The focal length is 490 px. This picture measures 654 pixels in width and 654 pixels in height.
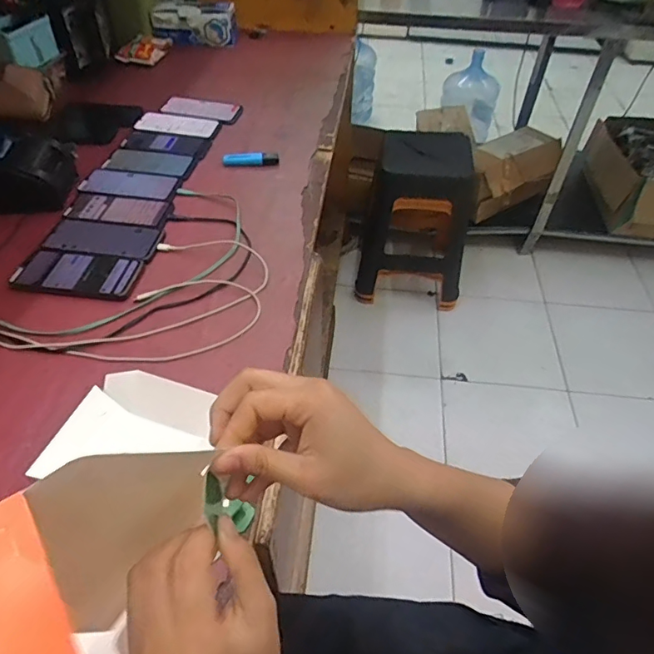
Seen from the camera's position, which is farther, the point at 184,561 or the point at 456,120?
the point at 456,120

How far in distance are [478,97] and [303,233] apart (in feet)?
7.414

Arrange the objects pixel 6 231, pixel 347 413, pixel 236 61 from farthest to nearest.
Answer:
1. pixel 236 61
2. pixel 6 231
3. pixel 347 413

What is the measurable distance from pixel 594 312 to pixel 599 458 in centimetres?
61.5

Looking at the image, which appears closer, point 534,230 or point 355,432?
point 355,432

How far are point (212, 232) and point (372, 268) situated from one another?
1213mm

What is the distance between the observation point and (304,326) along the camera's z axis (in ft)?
2.147

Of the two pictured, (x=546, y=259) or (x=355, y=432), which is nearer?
(x=355, y=432)

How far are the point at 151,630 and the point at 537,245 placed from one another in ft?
7.251

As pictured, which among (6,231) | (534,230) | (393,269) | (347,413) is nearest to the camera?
(347,413)

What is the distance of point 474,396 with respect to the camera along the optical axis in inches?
64.28

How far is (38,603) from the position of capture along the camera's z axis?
18.4 cm

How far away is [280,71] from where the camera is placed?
130.3 centimetres

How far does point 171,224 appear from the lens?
0.792 m

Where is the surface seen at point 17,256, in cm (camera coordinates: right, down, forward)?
(-46.2, -10.5, 73.2)

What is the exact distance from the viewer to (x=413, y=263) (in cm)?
183.5

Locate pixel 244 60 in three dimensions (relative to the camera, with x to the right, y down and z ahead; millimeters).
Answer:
(-226, -728, 1335)

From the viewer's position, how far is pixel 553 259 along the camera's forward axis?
215.1 cm

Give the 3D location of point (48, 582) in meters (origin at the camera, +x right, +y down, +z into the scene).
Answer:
(-0.108, 0.100, 0.191)

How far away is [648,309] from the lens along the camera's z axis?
1.997m

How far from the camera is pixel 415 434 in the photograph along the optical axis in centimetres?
157.8

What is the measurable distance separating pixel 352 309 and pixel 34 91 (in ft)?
3.865

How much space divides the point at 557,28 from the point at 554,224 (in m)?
0.735
